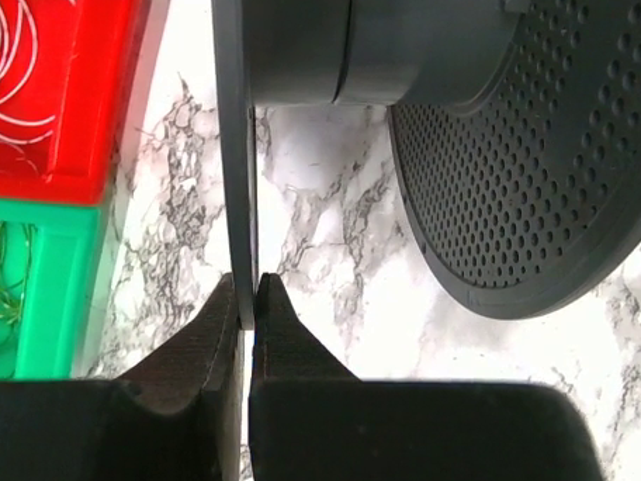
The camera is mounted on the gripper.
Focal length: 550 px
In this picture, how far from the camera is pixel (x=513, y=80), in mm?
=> I'd estimate 132 millimeters.
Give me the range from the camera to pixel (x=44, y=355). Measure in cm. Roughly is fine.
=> It's about 29 centimeters away.
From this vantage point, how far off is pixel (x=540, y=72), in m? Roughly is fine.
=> That's 0.12 meters.
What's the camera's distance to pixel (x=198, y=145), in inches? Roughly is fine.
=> 11 inches, roughly.
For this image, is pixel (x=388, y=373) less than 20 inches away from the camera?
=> yes
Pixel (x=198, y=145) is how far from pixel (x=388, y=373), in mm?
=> Close to 152 millimeters.
